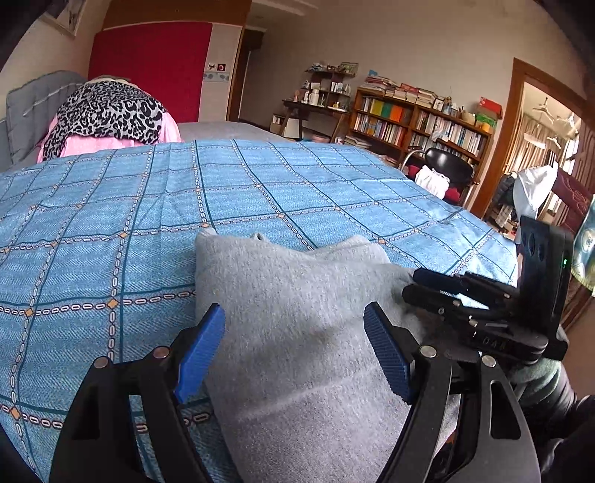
Which is farther away in this picture, the surface at (269, 88) or the surface at (291, 362)? Answer in a sentence.
The surface at (269, 88) sits farther back.
Range to the surface at (441, 104)? [centimeters] Tell me briefly.
Roughly 154cm.
Depth to the surface at (152, 169), please. [centimeters] Tell me briefly.
Roughly 46cm.
